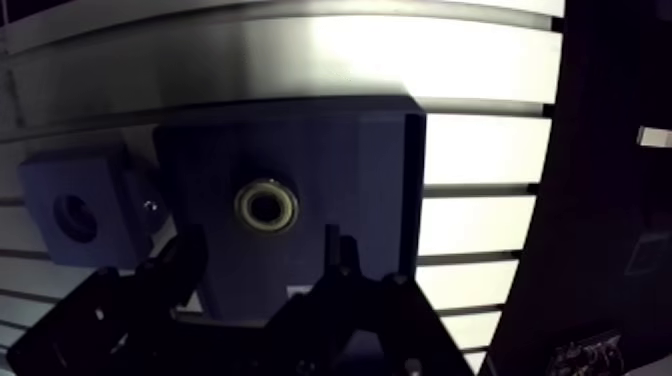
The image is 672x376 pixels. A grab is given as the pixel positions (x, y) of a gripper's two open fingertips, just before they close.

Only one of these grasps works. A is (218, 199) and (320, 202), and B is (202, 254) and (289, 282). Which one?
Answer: A

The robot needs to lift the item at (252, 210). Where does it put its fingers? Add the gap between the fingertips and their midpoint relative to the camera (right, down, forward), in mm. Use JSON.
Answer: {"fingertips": [[218, 188], [316, 217]], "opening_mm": 56, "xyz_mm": [-34, 3, 204]}

